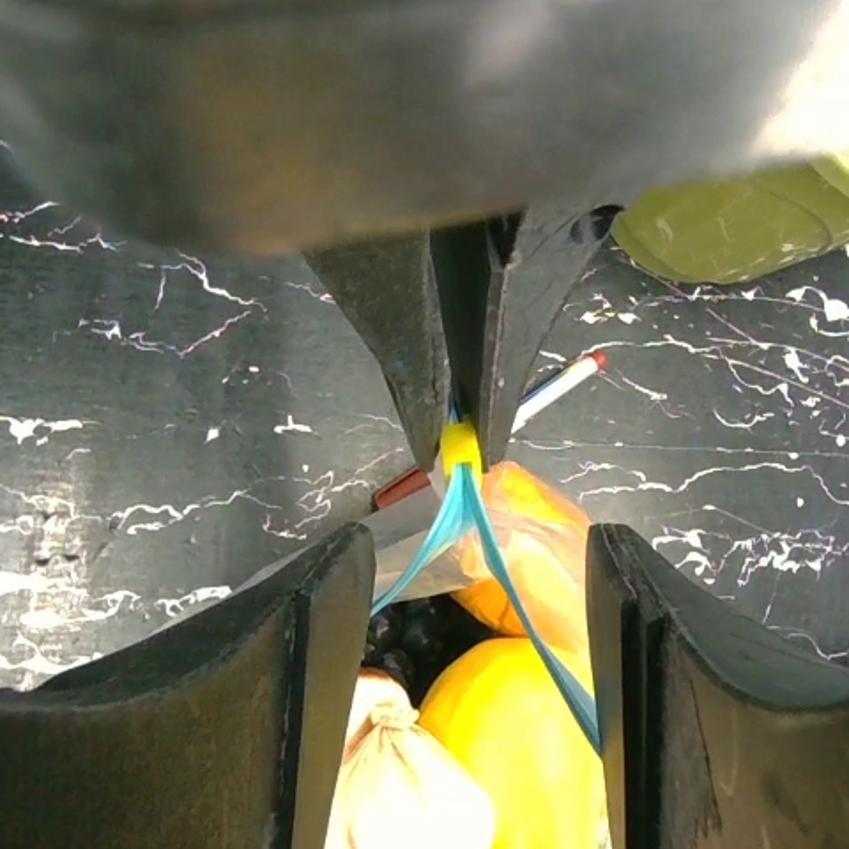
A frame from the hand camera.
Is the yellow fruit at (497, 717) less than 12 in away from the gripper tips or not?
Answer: yes
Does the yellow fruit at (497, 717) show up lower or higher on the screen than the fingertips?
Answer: lower
